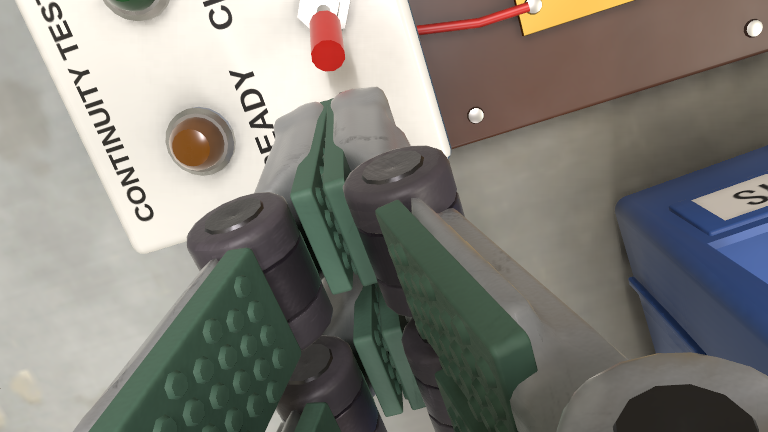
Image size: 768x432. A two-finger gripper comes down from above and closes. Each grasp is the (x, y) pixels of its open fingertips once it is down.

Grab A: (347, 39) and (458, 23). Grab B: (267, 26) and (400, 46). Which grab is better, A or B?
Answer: B

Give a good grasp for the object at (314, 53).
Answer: [[279, 44], [388, 29]]

